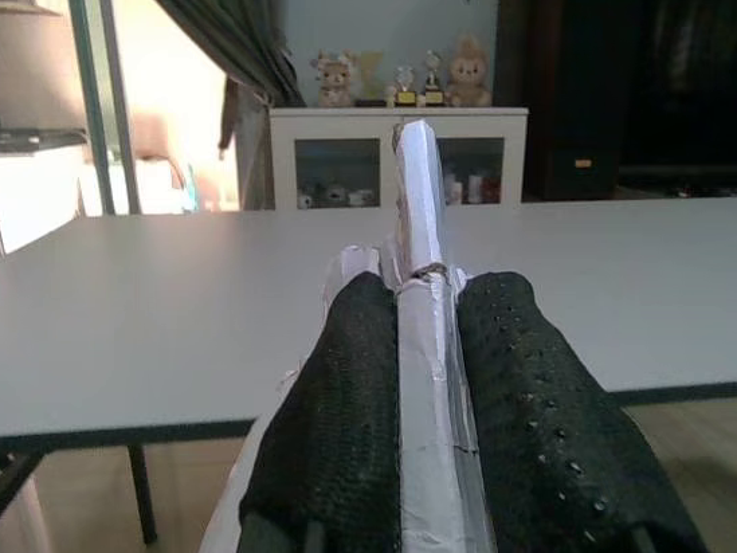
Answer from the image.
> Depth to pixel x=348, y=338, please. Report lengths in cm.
I'd estimate 7.6 cm.
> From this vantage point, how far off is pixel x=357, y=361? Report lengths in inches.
About 2.8 in.
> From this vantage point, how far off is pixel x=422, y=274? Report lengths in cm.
Its depth is about 9.1 cm.
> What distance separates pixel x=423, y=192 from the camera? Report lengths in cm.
Around 10.5 cm.
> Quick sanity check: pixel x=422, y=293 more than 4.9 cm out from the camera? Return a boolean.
true
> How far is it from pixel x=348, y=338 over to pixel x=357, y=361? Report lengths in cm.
My estimate is 0.6 cm.
